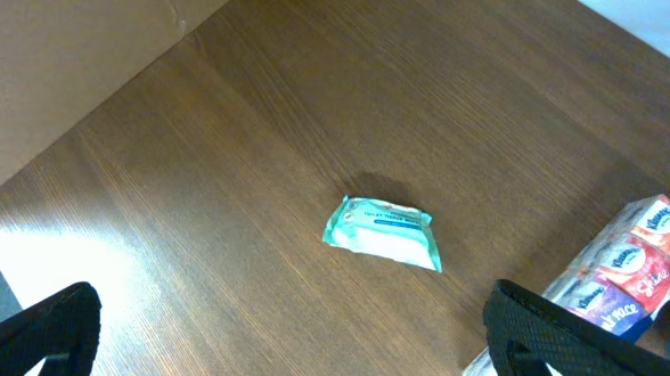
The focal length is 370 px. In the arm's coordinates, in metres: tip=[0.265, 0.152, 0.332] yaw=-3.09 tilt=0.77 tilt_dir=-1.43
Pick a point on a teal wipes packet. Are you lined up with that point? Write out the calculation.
Teal wipes packet: pixel (380, 228)
Going straight down, the gripper lands at: (332, 293)
Offset right in the picture ≈ 0.052 m
Offset up in the picture ≈ 0.066 m
Picture right, in the arm's axes = (cos(yaw), sin(yaw)) = (cos(-3.09), sin(-3.09)) = (-0.999, -0.052)
Picture up, in the arm's axes = (-sin(yaw), cos(yaw)) = (0.052, -0.999)
Move = offset right · picture right + offset up · picture up = 0.052 · (-0.999, -0.052) + 0.066 · (0.052, -0.999) = (-0.049, -0.069) m
Goal = tip + move = (0.265, 0.152) + (-0.049, -0.069) = (0.216, 0.083) m
Length of the move = √((-0.049)² + (-0.069)²) = 0.085 m
Lined up (within 0.02 m)? 0.085 ≥ 0.02, so no
